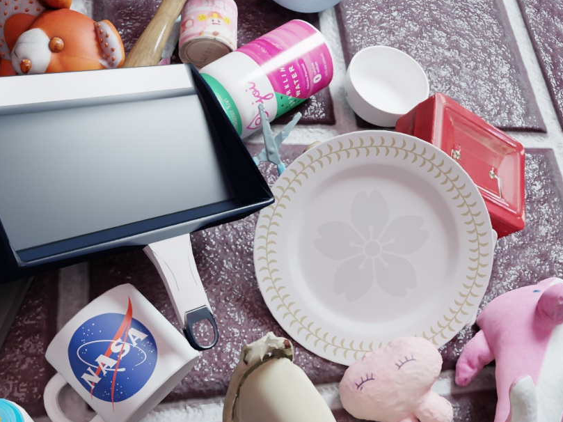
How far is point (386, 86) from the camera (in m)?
0.778
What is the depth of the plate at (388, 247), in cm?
65.0
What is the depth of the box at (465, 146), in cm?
73.9
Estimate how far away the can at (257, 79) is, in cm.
73.4
